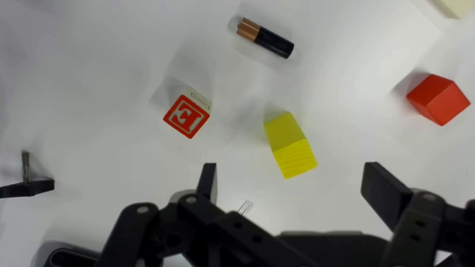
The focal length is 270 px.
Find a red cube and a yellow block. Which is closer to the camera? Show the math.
Red cube: pixel (438, 98), depth ~ 22.4 cm
Yellow block: pixel (291, 148), depth ~ 20.0 cm
Comparison: 20.0 < 22.4
Closer to the camera: yellow block
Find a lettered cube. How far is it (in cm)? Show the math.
Location: (187, 116)
Opposite edges: (175, 129), (201, 94)
Size in pixels = sqrt((201 - 175)**2 + (129 - 94)**2) = 44 px
True size ~ 3.7 cm
Depth = focal length * true size / size in pixels = 270 * 3.7 / 44 = 22.7 cm
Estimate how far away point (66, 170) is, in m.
0.273
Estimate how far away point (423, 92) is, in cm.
23.5
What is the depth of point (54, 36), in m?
0.219
